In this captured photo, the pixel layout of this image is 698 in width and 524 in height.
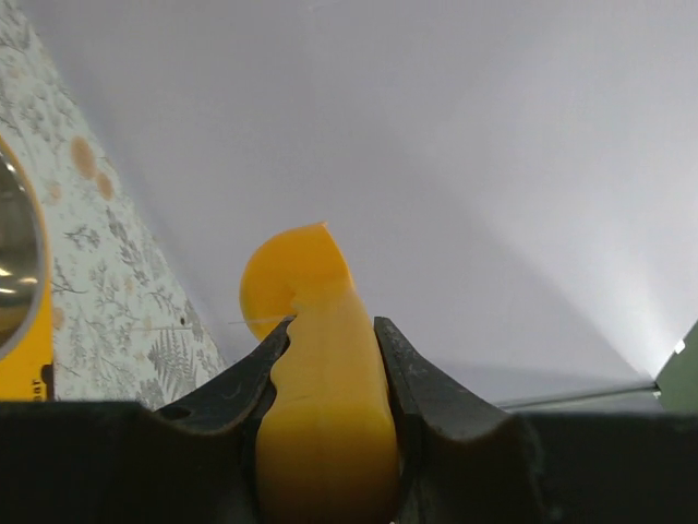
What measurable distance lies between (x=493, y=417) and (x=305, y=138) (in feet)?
1.579

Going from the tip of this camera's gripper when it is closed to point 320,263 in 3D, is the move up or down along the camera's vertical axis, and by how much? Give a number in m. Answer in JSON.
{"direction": "up", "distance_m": 0.020}

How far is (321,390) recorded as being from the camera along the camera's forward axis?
82mm

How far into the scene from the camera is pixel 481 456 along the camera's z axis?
44 millimetres

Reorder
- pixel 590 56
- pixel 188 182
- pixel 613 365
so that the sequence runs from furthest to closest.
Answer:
pixel 613 365, pixel 188 182, pixel 590 56

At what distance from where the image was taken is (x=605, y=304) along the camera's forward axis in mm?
844

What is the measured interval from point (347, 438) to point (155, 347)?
1.730ft

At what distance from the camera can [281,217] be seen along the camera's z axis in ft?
1.985

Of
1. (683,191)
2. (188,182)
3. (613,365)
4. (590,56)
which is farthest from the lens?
(613,365)

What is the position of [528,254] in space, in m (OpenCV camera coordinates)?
(0.272, -0.011, 0.712)

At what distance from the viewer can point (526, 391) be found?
43.01 inches

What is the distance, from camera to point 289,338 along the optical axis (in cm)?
11.7

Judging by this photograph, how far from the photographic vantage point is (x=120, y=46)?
1.398ft

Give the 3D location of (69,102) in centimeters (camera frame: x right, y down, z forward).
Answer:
(-26.1, -14.9, 43.2)

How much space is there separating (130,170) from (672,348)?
1.104 m

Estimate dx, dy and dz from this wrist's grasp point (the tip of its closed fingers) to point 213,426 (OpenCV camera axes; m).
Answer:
(-0.015, 0.002, -0.085)

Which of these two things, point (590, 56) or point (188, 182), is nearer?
point (590, 56)

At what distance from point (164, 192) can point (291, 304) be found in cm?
45.4

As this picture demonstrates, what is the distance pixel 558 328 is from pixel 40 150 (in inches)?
33.60

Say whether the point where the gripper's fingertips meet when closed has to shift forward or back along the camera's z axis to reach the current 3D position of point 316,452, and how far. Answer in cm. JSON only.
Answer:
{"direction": "back", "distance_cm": 7.8}

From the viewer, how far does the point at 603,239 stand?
70.5 cm

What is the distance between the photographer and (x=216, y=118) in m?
0.491

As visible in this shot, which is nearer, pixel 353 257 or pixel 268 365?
pixel 268 365

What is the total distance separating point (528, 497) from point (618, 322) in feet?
3.300

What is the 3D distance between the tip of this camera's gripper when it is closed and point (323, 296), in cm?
1.3

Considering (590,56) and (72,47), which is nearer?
(72,47)

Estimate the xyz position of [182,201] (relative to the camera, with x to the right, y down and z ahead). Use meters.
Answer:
(-0.203, -0.074, 0.569)
